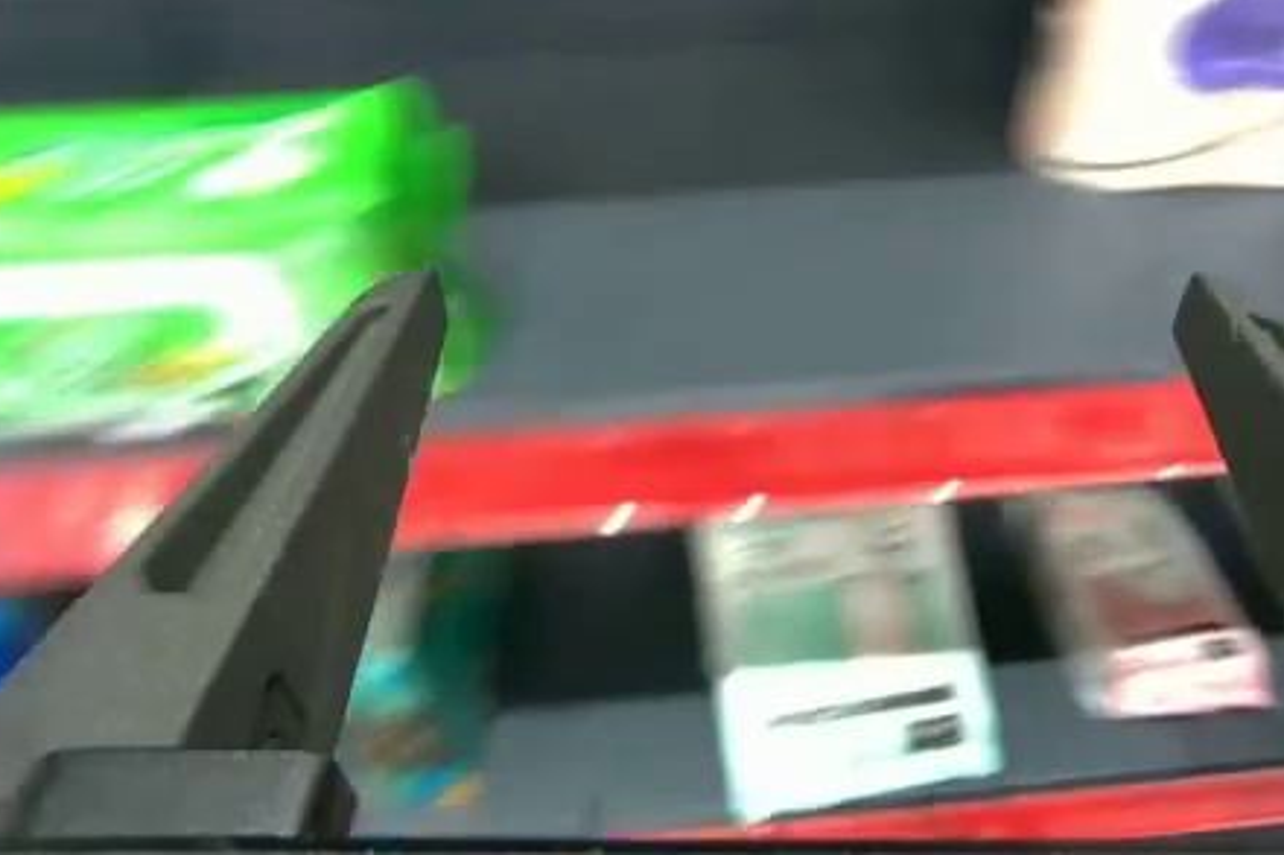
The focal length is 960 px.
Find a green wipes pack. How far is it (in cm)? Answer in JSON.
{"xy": [89, 261], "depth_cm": 28.8}
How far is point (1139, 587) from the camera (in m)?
0.730
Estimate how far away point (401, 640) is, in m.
0.546
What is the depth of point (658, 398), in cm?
37.1
